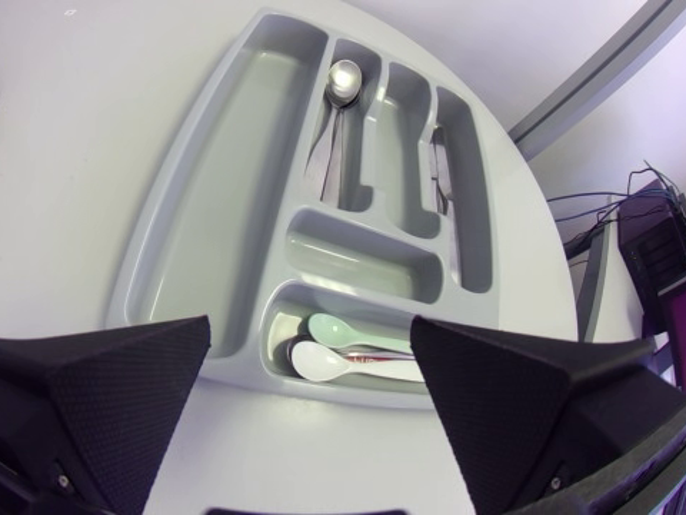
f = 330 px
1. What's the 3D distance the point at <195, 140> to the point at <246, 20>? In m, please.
0.270
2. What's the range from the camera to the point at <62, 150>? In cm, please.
18.5
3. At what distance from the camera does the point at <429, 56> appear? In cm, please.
50.6
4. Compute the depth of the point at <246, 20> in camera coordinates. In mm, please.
339
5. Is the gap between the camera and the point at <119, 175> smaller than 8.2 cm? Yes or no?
No.
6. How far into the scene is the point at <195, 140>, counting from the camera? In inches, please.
8.1
